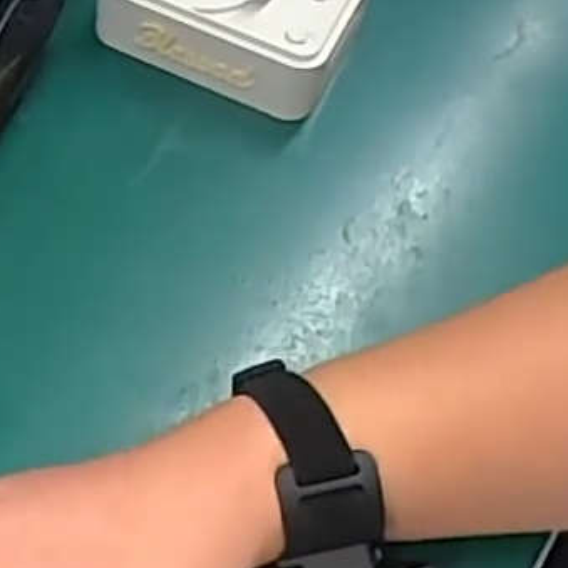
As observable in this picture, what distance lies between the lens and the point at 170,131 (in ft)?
1.73

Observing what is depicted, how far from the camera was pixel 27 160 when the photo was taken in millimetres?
499

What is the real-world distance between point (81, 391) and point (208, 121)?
0.16 meters

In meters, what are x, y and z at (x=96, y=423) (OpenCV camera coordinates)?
(-0.082, 0.060, 0.453)

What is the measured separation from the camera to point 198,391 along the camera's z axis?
463 mm

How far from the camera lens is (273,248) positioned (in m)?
0.50

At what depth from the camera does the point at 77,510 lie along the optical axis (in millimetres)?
334

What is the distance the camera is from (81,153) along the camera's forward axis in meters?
0.51

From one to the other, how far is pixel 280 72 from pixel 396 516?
22.7 cm

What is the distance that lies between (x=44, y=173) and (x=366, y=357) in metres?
0.19

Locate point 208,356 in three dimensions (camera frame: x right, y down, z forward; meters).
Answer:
(-0.034, 0.032, 0.468)

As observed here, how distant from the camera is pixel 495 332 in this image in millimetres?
419

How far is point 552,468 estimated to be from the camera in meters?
0.39

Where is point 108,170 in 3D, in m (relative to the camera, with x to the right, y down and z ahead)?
(-0.087, -0.056, 0.508)

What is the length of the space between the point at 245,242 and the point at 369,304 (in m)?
0.07

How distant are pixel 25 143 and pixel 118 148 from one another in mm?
47

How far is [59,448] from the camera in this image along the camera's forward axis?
44.5 centimetres

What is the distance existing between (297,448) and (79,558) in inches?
3.29
